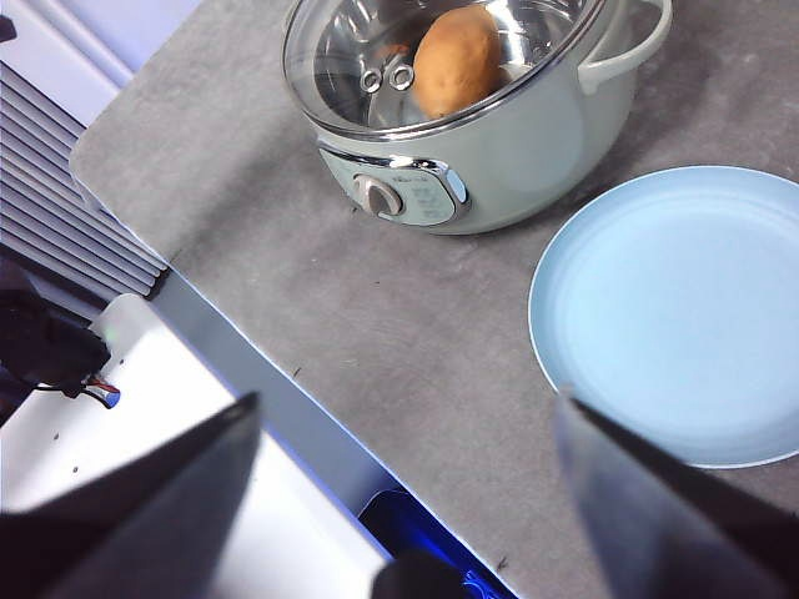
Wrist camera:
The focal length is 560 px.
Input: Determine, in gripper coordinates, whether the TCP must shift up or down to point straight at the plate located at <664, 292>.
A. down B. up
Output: A
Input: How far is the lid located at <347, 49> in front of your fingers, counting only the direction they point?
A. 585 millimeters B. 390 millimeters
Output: B
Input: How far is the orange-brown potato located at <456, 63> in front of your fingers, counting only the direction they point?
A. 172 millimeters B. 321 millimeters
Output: B
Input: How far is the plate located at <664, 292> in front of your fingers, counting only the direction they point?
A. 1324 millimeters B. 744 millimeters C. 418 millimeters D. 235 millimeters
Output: D
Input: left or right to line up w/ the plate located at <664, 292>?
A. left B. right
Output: B
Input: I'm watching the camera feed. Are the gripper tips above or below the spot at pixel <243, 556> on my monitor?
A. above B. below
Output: A
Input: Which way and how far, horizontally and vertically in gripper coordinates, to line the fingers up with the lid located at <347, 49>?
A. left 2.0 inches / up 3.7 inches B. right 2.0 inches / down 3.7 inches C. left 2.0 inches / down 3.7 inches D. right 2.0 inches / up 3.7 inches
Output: A
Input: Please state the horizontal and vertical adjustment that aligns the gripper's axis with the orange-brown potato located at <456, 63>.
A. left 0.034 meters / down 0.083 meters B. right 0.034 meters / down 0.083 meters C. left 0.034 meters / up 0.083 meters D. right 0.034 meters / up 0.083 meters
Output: D
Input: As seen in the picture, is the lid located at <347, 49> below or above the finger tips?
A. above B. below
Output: A
